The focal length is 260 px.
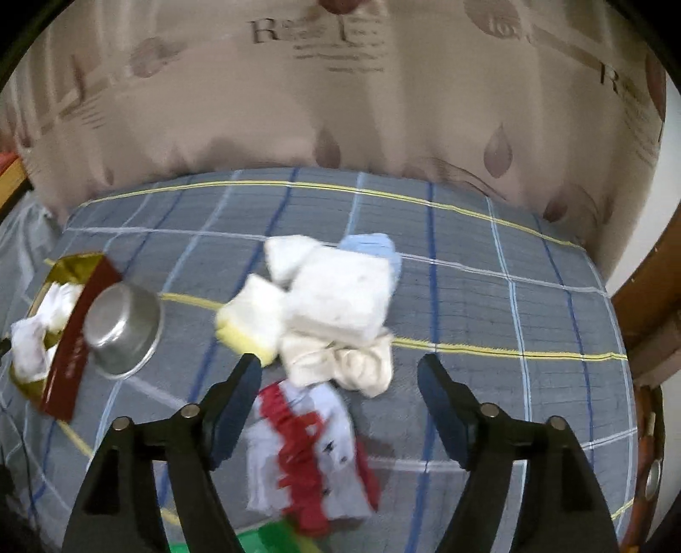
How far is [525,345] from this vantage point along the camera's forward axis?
22.4 centimetres

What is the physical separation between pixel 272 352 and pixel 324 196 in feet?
0.787

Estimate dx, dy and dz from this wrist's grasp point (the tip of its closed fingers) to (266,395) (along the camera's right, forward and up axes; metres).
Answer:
(-0.055, 0.047, -0.042)

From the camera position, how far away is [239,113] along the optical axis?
1.031 ft

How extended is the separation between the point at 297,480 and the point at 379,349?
0.367ft

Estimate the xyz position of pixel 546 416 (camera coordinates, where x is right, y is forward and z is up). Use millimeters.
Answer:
(203, 173, -126)

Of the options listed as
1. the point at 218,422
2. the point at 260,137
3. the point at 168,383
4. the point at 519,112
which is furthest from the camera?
the point at 260,137

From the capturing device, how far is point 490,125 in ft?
0.904

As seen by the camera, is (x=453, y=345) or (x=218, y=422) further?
(x=453, y=345)

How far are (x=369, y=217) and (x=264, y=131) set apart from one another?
21.5 centimetres

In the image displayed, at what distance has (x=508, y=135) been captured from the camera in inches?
10.88

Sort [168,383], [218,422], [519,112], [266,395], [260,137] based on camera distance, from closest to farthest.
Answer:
[218,422] < [266,395] < [168,383] < [519,112] < [260,137]

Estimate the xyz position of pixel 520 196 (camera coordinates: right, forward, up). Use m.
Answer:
(0.312, 0.351, 0.158)

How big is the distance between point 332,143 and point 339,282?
0.861 ft

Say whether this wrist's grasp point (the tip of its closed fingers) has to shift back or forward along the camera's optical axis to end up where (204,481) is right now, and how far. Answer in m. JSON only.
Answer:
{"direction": "back", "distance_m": 0.085}

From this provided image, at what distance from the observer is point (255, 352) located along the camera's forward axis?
0.203 metres

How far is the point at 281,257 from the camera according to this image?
0.233 metres

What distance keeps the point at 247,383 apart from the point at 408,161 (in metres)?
0.376

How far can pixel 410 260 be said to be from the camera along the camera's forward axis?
0.292 metres

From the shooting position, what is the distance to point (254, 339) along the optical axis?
206mm

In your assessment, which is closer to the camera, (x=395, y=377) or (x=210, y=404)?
(x=210, y=404)

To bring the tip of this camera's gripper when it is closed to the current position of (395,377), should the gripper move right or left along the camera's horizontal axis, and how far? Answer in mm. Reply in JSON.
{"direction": "right", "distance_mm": 47}

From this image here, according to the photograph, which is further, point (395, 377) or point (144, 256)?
point (144, 256)

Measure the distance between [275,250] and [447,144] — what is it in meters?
0.294

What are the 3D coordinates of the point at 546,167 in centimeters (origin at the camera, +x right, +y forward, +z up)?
(33.6, 29.1, 19.7)

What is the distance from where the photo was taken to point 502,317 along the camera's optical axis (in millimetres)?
246

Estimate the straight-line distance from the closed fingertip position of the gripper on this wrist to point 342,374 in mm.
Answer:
60
